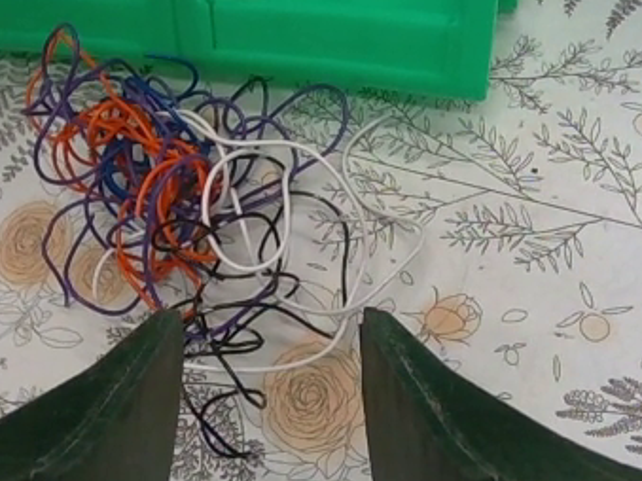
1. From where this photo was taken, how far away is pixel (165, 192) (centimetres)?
around 26.7 cm
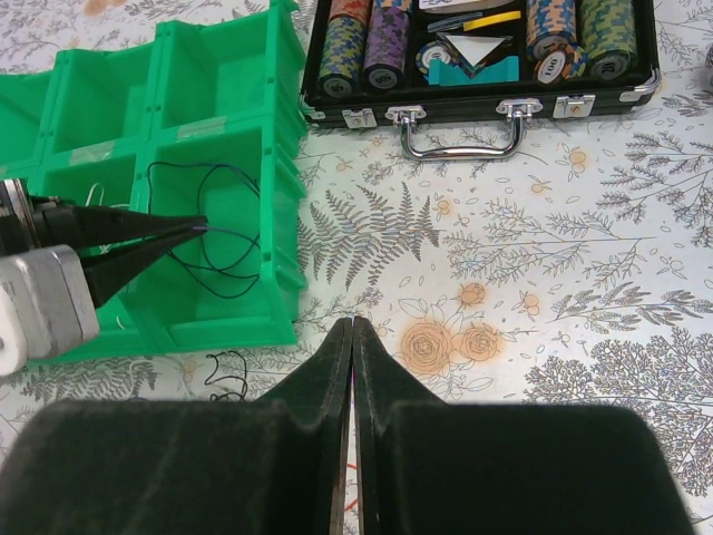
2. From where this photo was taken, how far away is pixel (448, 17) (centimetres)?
around 42.0 cm
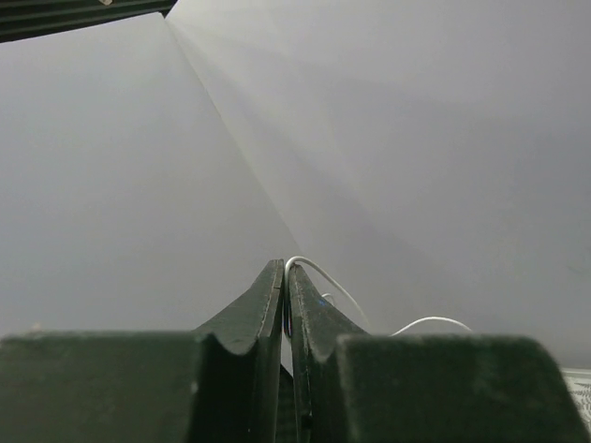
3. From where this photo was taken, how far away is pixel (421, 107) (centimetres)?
around 60.3 cm
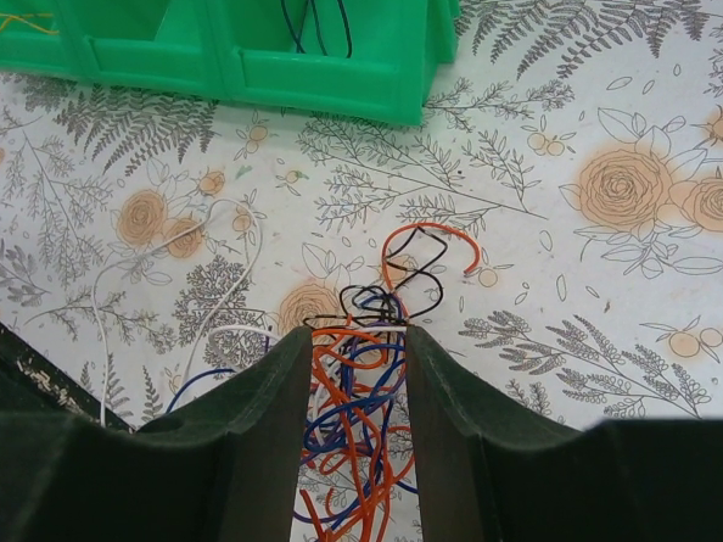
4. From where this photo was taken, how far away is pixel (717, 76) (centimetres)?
around 23.0 cm
